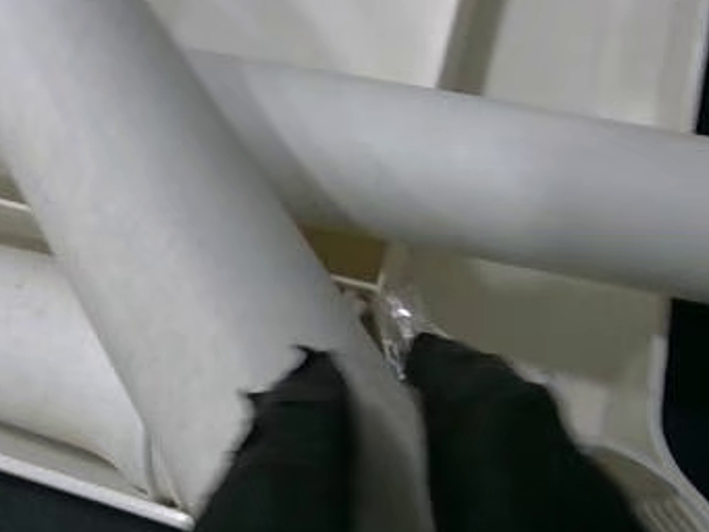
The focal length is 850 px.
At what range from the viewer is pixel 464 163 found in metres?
0.15

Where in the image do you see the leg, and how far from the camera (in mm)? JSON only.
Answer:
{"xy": [109, 196], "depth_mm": 129}

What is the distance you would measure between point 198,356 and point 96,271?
2.5 cm

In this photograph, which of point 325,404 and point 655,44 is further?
point 655,44

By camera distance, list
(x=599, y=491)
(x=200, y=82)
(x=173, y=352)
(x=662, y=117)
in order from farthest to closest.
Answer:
(x=662, y=117), (x=200, y=82), (x=173, y=352), (x=599, y=491)

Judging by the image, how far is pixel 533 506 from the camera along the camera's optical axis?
6.8cm

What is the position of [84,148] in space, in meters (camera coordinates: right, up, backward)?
(-0.042, 0.018, -0.133)

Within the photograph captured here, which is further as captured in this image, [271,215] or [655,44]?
[655,44]

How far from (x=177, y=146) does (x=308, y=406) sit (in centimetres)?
6.0

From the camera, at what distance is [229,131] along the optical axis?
0.14m

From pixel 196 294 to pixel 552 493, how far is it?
66 millimetres

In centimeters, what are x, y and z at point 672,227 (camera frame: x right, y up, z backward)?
(5.2, 0.6, -14.1)

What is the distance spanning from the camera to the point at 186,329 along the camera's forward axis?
0.393 ft

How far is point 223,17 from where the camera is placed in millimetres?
225

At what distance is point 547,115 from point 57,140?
82 millimetres

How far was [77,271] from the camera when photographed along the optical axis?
133 millimetres

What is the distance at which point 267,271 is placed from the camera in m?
0.12

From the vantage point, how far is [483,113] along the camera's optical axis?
15.0cm
